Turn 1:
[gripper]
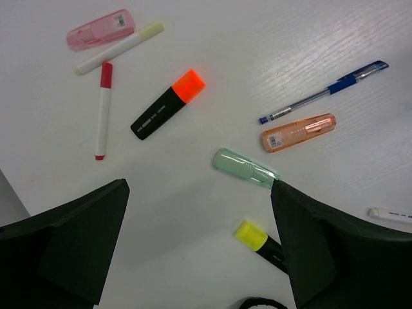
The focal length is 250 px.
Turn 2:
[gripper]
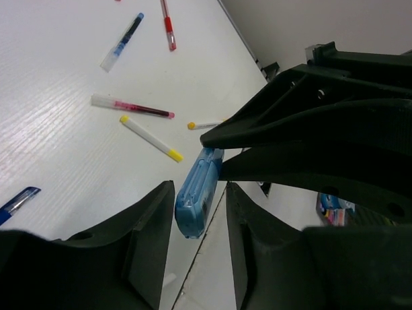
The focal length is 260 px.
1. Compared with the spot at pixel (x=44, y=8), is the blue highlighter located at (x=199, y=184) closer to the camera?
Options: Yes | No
Yes
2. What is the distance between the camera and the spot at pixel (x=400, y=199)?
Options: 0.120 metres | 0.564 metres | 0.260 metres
0.120 metres
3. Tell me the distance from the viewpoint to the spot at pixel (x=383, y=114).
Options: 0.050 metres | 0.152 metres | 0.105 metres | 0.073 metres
0.105 metres
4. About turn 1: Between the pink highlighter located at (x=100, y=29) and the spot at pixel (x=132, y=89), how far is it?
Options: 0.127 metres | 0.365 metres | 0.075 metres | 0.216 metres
0.075 metres
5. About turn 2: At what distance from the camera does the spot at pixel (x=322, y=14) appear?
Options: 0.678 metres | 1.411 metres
0.678 metres
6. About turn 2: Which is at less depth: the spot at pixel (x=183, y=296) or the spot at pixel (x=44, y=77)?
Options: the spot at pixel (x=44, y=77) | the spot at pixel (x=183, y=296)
the spot at pixel (x=44, y=77)
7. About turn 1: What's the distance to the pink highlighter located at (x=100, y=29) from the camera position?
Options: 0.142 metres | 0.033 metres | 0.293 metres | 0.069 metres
0.293 metres
